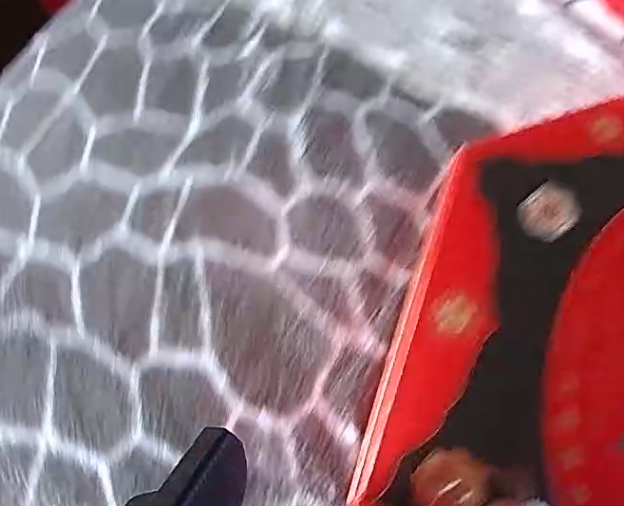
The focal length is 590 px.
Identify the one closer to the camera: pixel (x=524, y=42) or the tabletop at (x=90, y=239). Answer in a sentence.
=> From the camera's viewpoint, the closer of pixel (x=524, y=42) and the tabletop at (x=90, y=239) is the tabletop at (x=90, y=239).
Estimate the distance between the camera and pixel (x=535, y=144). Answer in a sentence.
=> From the lens, pixel (x=535, y=144) is about 17.2 cm away.
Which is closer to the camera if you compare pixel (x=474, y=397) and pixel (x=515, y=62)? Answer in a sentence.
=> Of pixel (x=474, y=397) and pixel (x=515, y=62), the camera is closer to pixel (x=474, y=397).
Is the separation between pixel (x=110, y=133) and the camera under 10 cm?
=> no
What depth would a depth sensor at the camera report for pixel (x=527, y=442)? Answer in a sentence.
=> In camera coordinates, pixel (x=527, y=442) has a depth of 13.5 cm.
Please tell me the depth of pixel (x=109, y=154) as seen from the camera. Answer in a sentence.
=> The distance from the camera to pixel (x=109, y=154) comes out to 20.0 cm.
